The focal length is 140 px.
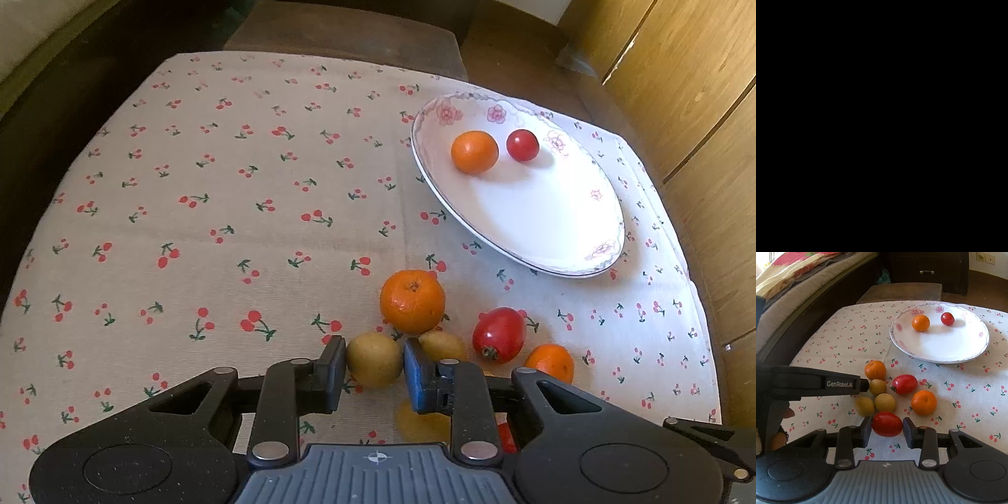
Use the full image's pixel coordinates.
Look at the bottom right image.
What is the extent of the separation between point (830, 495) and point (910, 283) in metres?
0.588

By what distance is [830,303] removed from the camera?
47.2 cm

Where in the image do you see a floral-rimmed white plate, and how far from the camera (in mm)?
[941, 352], 233 mm

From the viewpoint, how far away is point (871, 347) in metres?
0.292

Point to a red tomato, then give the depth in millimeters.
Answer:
(887, 424), 128 millimeters

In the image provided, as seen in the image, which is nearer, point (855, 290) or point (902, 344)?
point (902, 344)

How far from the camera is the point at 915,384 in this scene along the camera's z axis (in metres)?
0.201

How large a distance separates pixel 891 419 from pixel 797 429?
19.6 cm

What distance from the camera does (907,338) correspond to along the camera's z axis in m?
0.265

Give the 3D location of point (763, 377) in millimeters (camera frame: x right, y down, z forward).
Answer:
(-81, -2, 74)

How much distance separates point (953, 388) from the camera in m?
0.197

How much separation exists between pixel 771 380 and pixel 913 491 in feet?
0.330

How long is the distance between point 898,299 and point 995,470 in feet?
1.492

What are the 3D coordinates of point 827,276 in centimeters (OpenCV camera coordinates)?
(-20.6, -38.2, 41.5)

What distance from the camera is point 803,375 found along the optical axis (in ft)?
0.288

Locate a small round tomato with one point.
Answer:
(947,319)

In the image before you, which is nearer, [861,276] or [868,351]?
[868,351]

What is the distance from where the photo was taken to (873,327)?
0.335 meters

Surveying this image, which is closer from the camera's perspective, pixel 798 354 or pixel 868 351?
pixel 868 351

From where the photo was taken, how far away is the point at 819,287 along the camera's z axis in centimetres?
40.6
